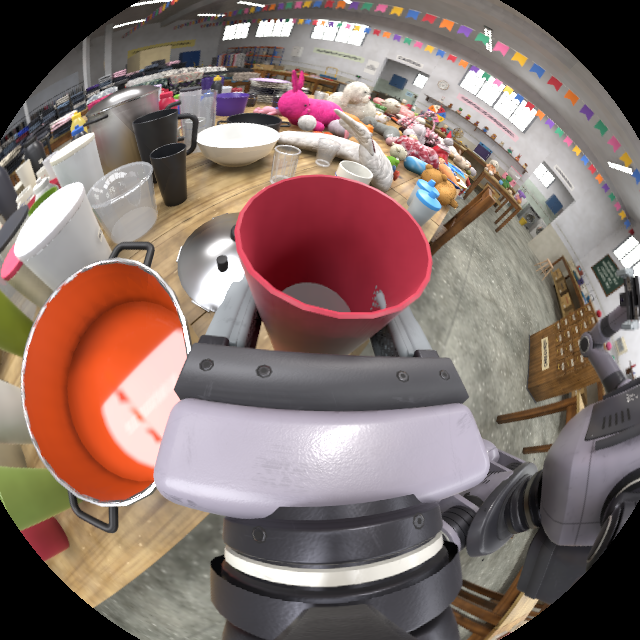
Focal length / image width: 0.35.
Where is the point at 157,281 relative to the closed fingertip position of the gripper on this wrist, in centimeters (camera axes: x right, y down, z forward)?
(-14.8, -1.0, 1.3)

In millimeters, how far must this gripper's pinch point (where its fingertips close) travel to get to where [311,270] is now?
17

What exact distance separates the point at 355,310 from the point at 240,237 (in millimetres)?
112

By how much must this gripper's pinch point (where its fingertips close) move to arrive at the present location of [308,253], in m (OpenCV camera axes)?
(-0.006, -0.020, -0.004)

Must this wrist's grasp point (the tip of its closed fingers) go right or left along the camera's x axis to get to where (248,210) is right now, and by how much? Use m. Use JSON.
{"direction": "left", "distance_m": 0.028}

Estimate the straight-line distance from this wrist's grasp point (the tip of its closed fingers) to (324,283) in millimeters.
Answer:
25

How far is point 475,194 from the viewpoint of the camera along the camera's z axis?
12.821 ft

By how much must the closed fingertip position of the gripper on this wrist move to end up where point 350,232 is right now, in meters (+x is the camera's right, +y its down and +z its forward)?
(0.021, -0.028, -0.024)

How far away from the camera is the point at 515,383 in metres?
1.556

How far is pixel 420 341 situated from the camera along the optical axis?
9.5cm

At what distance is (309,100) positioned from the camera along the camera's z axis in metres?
0.617

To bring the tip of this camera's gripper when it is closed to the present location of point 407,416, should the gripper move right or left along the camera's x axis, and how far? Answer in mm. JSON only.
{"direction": "right", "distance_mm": 27}

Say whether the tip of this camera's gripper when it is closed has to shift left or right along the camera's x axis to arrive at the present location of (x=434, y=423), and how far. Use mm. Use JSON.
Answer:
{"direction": "right", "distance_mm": 35}

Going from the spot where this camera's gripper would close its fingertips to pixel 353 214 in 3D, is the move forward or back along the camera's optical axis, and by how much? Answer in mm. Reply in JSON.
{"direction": "back", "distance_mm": 35}

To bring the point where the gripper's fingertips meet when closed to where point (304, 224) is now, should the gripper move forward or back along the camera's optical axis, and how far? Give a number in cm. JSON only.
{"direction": "back", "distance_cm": 2.8}

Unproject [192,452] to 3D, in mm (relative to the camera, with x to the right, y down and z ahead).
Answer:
(-29, 30, 38)

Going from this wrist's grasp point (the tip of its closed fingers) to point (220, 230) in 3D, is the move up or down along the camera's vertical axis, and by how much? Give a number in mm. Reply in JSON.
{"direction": "up", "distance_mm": 131}

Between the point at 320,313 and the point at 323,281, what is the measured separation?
11.4 centimetres

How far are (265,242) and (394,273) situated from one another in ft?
0.233

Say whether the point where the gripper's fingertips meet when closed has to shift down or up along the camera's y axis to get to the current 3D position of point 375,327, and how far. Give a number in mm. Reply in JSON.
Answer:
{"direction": "down", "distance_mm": 28}
